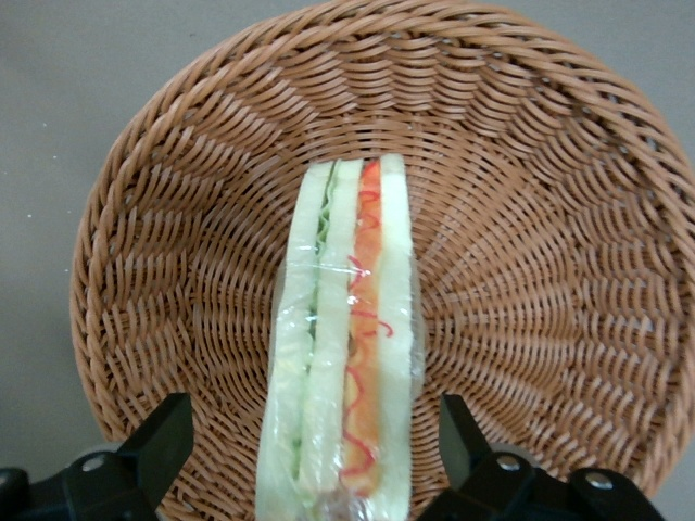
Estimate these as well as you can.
which direction should the robot hand go, and how much, to face the basket at [551, 179] straight on
(A) 4.4 inches left, 3.4 inches up
(B) 4.4 inches right, 3.4 inches down
(C) 4.4 inches left, 3.4 inches down
(D) 4.4 inches right, 3.4 inches up

D

How far forward, along the gripper's axis, is the basket at [551, 179] from the tips of the jaws?
(A) 0.7 inches
(B) 2.3 inches
(C) 1.2 inches

B

